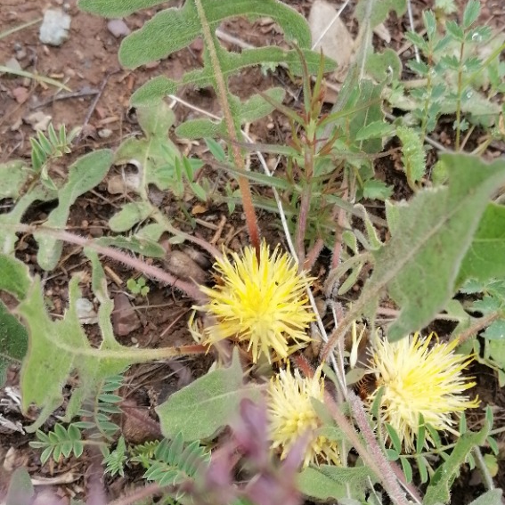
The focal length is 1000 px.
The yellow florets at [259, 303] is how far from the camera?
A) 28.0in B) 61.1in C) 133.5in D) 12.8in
D) 12.8in
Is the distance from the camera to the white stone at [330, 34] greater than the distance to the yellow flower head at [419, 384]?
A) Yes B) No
A) Yes
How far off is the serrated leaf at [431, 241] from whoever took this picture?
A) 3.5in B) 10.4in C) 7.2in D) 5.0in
B) 10.4in
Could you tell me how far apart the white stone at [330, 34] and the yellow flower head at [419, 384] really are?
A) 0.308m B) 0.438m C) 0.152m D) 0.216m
C) 0.152m
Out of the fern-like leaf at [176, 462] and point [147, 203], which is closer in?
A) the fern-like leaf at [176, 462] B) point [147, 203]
A) the fern-like leaf at [176, 462]
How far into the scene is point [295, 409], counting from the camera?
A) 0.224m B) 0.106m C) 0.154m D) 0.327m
D) 0.327m
